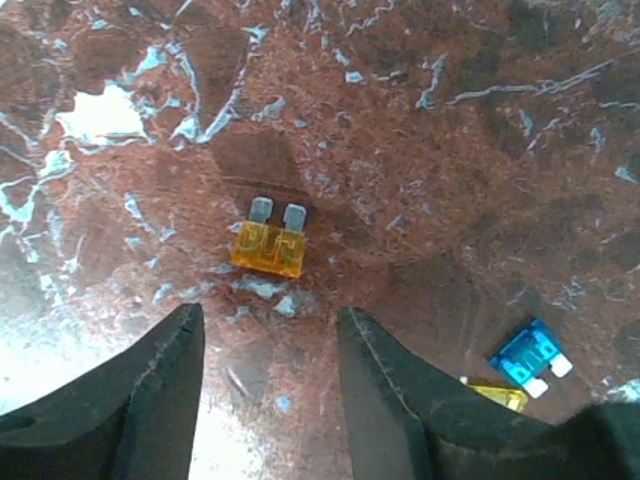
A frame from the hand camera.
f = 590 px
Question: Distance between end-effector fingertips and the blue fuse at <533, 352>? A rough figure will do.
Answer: 0.08 metres

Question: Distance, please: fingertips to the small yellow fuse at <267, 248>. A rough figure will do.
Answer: 0.02 metres

